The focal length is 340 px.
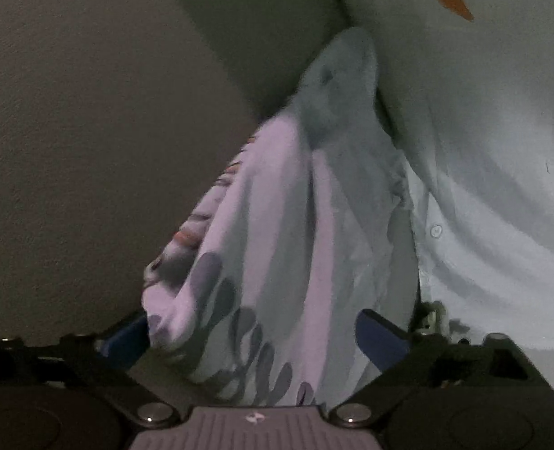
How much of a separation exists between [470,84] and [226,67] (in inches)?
13.68

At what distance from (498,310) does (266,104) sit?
741mm

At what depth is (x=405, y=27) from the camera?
367 millimetres

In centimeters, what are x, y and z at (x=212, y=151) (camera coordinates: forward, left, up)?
(21.1, 4.0, 4.7)

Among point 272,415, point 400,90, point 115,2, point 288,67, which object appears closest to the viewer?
point 272,415

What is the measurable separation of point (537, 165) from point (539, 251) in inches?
8.34

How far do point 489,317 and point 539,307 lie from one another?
137 mm

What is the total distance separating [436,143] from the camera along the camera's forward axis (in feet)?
1.584

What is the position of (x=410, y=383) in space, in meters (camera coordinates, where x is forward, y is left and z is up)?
(0.070, -0.032, -0.037)

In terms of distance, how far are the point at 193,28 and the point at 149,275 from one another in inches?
6.36

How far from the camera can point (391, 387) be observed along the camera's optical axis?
6.9 cm

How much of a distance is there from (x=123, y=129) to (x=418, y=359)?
16.7cm

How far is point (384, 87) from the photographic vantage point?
463mm

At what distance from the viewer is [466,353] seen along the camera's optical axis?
8.3 cm

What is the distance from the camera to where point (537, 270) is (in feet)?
1.778

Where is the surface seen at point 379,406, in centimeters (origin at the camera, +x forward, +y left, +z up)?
(6.2, -2.2, -3.8)

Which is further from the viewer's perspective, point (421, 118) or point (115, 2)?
point (421, 118)

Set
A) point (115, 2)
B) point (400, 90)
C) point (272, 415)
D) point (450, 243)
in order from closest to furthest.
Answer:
point (272, 415)
point (115, 2)
point (400, 90)
point (450, 243)

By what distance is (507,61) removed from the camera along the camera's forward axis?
326 millimetres

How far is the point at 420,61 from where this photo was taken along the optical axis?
395 mm

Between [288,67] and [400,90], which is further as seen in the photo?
[400,90]

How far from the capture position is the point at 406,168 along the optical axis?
1.886ft

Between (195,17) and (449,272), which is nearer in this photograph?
(195,17)
